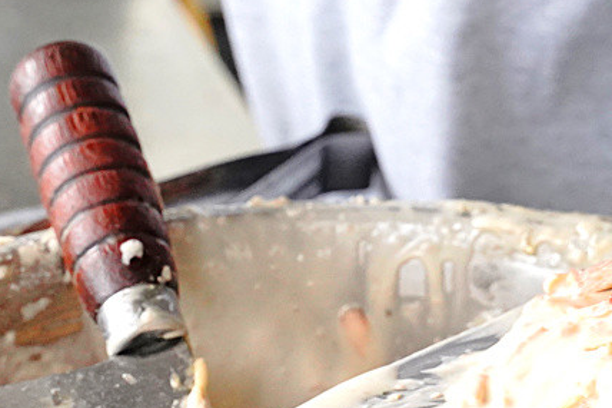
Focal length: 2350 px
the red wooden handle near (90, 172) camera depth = 83.7 centimeters.
